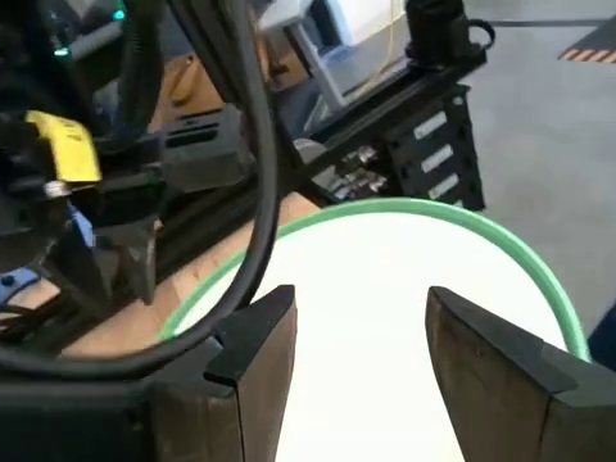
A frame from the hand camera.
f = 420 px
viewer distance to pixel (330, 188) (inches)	17
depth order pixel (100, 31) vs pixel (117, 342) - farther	pixel (100, 31)
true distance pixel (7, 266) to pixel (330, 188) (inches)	13
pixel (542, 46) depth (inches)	76
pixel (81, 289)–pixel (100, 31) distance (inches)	23
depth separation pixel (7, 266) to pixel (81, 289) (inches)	4
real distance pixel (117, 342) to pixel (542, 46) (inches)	88
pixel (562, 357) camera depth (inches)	3
